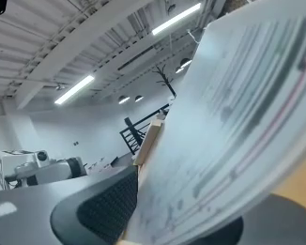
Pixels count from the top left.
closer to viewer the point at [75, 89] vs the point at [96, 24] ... The point at [96, 24].
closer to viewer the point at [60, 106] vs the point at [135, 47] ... The point at [135, 47].
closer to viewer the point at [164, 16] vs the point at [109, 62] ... The point at [164, 16].
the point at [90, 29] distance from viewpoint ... 2.0 m.
